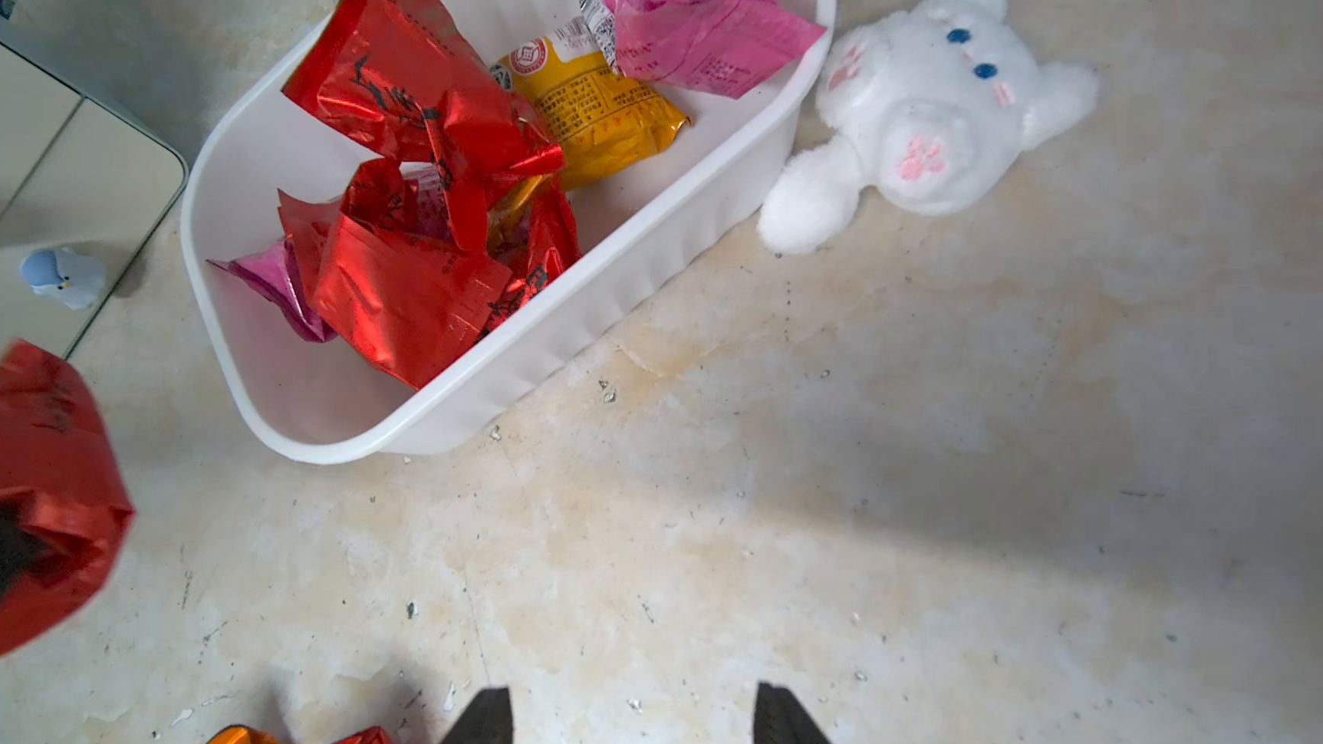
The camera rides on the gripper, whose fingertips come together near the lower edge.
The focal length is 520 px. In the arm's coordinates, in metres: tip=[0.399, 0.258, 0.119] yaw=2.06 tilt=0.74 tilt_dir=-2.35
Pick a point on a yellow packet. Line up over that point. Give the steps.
Yellow packet: pixel (611, 120)
Going straight down, the gripper lands at: (686, 639)
Error right in the image ~ -0.018 m
Error up in the image ~ 0.182 m
Image right, in the arm's axes = (cos(yaw), sin(yaw)) = (cos(2.06), sin(2.06)) = (-0.470, 0.883)
Image up, in the arm's axes = (-sin(yaw), cos(yaw)) = (-0.883, -0.470)
Move = error right * image right + error up * image up = -0.018 * (-0.470, 0.883) + 0.182 * (-0.883, -0.470) = (-0.152, -0.101) m
Goal = tip + move = (0.399, 0.258) + (-0.152, -0.101) = (0.247, 0.157) m
Length of the move = sqrt((-0.152)**2 + (-0.101)**2) = 0.182 m
Lined up before the move (within 0.02 m)? 0.182 >= 0.02, so no
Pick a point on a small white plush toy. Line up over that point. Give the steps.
Small white plush toy: pixel (939, 97)
Going straight down, the gripper lands at: (686, 639)
Error right in the image ~ 0.094 m
Error up in the image ~ 0.165 m
Image right, in the arm's axes = (cos(yaw), sin(yaw)) = (cos(2.06), sin(2.06)) = (-0.470, 0.883)
Image up, in the arm's axes = (-sin(yaw), cos(yaw)) = (-0.883, -0.470)
Move = error right * image right + error up * image up = 0.094 * (-0.470, 0.883) + 0.165 * (-0.883, -0.470) = (-0.190, 0.005) m
Goal = tip + move = (0.399, 0.258) + (-0.190, 0.005) = (0.209, 0.263) m
Length of the move = sqrt((-0.190)**2 + 0.005**2) = 0.190 m
Lined up before the move (within 0.02 m)? 0.190 >= 0.02, so no
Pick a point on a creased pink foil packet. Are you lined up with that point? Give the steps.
Creased pink foil packet: pixel (703, 30)
Going straight down, the gripper lands at: (686, 639)
Error right in the image ~ 0.021 m
Error up in the image ~ 0.163 m
Image right, in the arm's axes = (cos(yaw), sin(yaw)) = (cos(2.06), sin(2.06)) = (-0.470, 0.883)
Image up, in the arm's axes = (-sin(yaw), cos(yaw)) = (-0.883, -0.470)
Move = error right * image right + error up * image up = 0.021 * (-0.470, 0.883) + 0.163 * (-0.883, -0.470) = (-0.154, -0.058) m
Goal = tip + move = (0.399, 0.258) + (-0.154, -0.058) = (0.245, 0.200) m
Length of the move = sqrt((-0.154)**2 + (-0.058)**2) = 0.165 m
Lined up (within 0.02 m)? 0.165 >= 0.02, so no
